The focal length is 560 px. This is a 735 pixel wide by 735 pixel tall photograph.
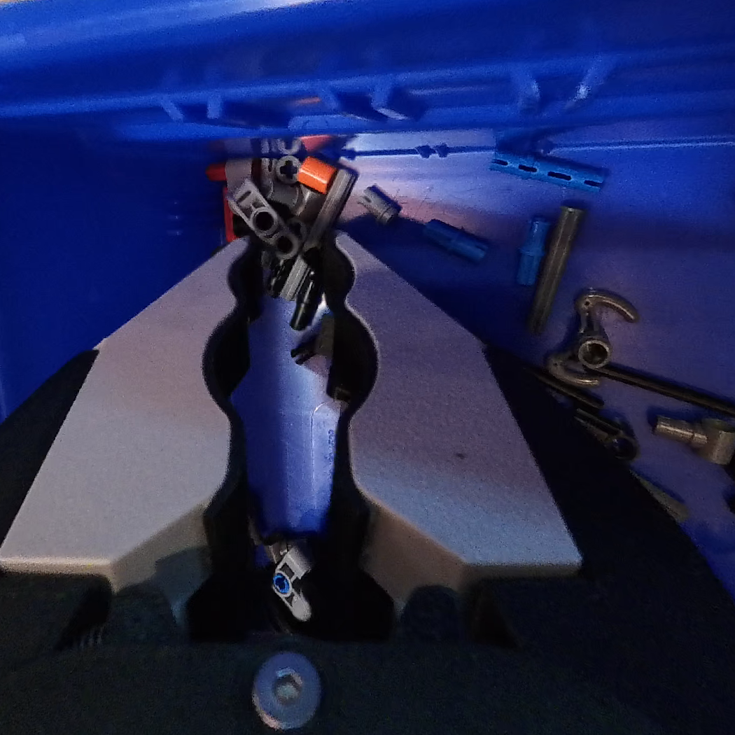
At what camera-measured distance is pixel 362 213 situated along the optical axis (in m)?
0.145

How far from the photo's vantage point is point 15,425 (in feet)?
0.248

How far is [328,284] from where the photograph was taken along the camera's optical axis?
128 millimetres

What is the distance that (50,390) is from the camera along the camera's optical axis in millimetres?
81

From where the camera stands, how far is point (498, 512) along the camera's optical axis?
2.92 inches

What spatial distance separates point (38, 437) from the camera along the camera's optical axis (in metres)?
0.075

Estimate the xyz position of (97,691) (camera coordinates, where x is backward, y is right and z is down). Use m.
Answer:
(-0.050, -0.024, 0.028)

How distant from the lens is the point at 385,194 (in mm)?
141

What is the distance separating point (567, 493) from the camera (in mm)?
78

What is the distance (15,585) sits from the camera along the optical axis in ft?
0.196
